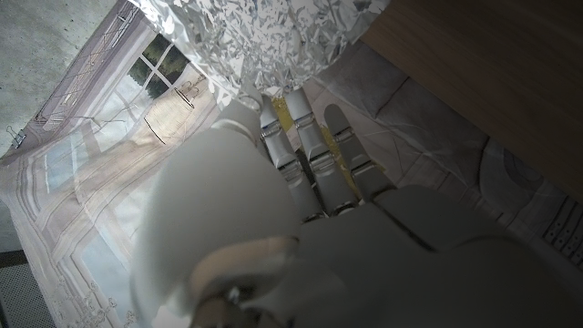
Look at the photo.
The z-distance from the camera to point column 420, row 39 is 32.6 cm.
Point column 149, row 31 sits 59.9 cm from the camera.
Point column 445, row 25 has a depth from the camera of 28.4 cm.
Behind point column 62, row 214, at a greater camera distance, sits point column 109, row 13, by 16.9 cm.
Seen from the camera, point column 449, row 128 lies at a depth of 36.4 cm.
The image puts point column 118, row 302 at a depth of 39.3 cm.
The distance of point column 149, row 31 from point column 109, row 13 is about 16.4 cm.
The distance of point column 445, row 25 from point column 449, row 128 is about 15.8 cm.
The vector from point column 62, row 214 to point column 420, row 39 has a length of 79.1 cm.
